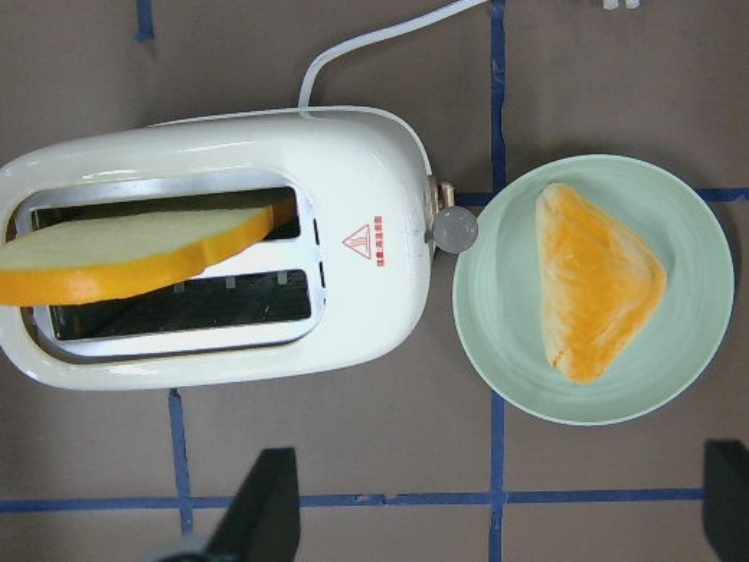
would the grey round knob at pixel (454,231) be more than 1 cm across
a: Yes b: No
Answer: a: Yes
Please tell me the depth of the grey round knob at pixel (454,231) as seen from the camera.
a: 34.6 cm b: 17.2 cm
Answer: a: 34.6 cm
